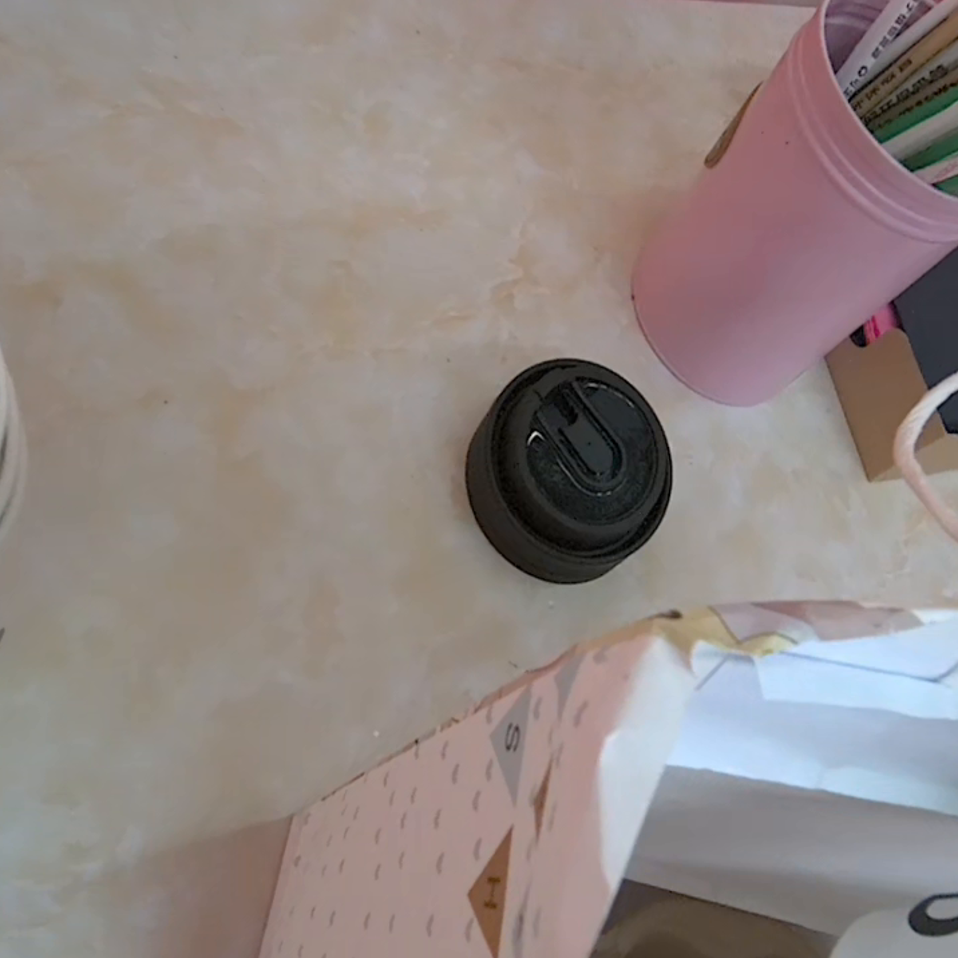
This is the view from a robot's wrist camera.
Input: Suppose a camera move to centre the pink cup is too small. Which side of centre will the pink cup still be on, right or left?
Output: right
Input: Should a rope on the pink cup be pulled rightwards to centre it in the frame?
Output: no
